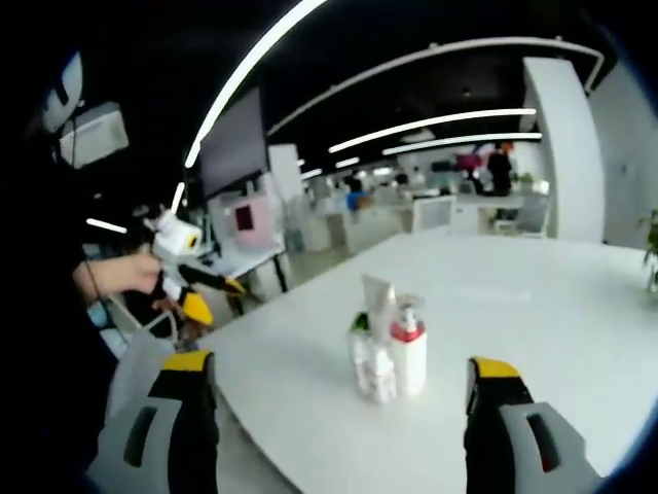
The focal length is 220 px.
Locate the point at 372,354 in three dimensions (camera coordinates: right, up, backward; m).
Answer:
(0.038, -0.119, -0.249)

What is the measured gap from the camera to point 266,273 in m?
2.134

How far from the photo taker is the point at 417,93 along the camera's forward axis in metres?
2.921

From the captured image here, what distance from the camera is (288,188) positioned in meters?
4.542

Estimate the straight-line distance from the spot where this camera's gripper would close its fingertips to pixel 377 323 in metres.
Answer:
0.174

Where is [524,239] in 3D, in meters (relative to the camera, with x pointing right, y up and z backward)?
(0.873, 0.089, -0.771)

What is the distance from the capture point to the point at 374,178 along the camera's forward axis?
5173 millimetres

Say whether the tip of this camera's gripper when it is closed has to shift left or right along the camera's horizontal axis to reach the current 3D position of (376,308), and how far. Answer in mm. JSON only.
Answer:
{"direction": "right", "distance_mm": 36}

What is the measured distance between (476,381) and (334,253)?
3704mm

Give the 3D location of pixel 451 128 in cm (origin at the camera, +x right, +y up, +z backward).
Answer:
(248.0, 293.2, -384.6)

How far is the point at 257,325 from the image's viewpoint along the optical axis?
57.7 cm

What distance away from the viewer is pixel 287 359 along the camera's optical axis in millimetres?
417

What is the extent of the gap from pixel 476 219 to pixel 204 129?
3.655 meters

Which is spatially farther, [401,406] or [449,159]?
[449,159]

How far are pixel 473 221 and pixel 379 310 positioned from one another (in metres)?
2.340

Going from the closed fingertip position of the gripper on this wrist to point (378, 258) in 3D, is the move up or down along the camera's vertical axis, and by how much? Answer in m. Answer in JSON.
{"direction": "up", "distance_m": 0.051}

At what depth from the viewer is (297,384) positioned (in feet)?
1.131

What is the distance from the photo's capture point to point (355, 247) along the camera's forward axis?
3.234m

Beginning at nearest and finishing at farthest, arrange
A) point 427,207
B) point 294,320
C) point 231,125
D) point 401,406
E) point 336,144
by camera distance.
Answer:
point 401,406
point 294,320
point 231,125
point 427,207
point 336,144

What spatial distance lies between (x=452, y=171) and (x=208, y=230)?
4.861 metres

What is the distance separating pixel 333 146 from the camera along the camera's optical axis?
16.717 ft

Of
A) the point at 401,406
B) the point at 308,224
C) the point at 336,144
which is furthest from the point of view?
the point at 336,144

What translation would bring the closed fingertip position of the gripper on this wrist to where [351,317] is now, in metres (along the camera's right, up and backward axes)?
(0.012, -0.095, -0.412)

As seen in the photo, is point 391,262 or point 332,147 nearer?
point 391,262

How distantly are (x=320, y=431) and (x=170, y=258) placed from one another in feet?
1.136

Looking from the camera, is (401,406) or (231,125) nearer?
(401,406)

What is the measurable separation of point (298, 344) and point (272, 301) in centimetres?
30.0
